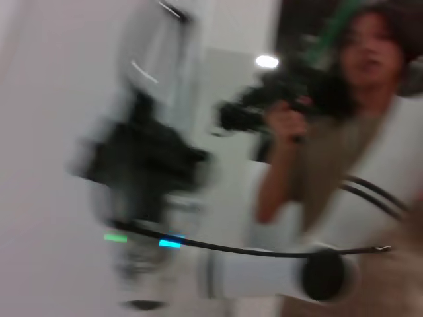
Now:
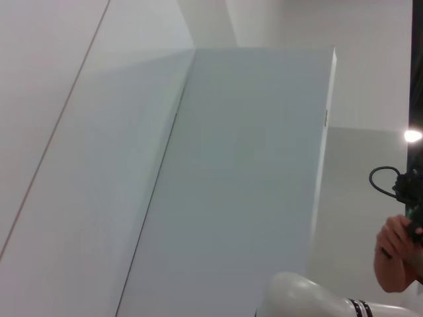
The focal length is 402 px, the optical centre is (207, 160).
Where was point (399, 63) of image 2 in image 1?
out of view
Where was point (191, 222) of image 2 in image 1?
[23, 146]
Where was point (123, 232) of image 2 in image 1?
out of view
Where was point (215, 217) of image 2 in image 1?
[55, 139]
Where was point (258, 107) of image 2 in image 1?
[106, 9]
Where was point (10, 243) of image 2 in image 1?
out of view
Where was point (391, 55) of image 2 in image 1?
out of view
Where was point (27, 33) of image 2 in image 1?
out of view
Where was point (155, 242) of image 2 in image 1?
out of view
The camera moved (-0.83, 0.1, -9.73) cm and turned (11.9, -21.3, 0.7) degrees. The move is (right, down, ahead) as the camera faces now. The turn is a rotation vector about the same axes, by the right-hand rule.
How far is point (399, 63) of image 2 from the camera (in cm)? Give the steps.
In image 1: out of view, so can't triangulate
Depth ~ 233.3 cm
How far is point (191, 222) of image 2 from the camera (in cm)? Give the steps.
In image 1: (23, 146)
Lens distortion: small
With the camera's turn undone = (23, 146) rotated by (-11.9, 21.3, -0.7) degrees = (183, 230)
Disparity in x = 183 - 191 = -8 px, too small to triangulate
Depth ~ 97.2 cm
